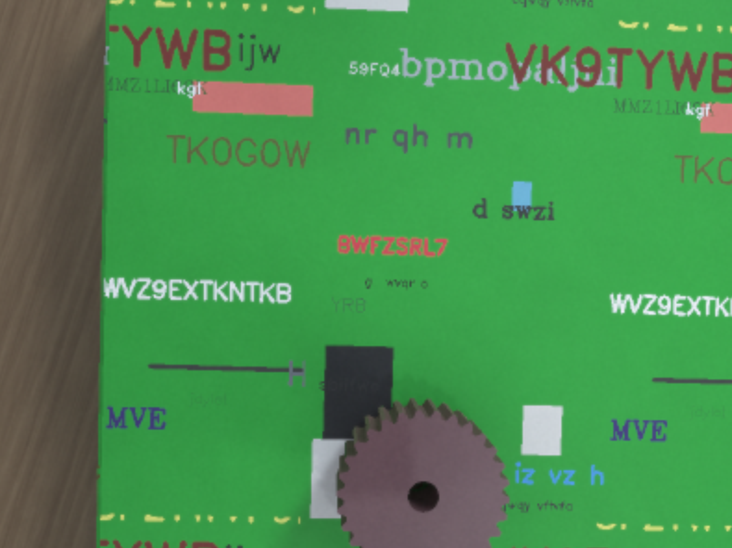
### Please tell me the depth of the gear at (430, 513) as seen from the camera. In centimetres, please.
14.7

### Range to the book at (477, 271) (centimetres)?
16.2

### Between the book at (477, 271) and the gear at (430, 513), what's the distance (centimetres)?
4.7

### Looking at this photo, what's the depth of the spot at (149, 323) (centimetres)?
16.0

### Along the viewing direction, how far away is the spot at (438, 541) (centimetres)?
14.7

### How far back from the lens is the spot at (245, 113) (centimetres)?
16.1

### What's the camera's distance to the spot at (165, 249) (centimetres)?
16.0

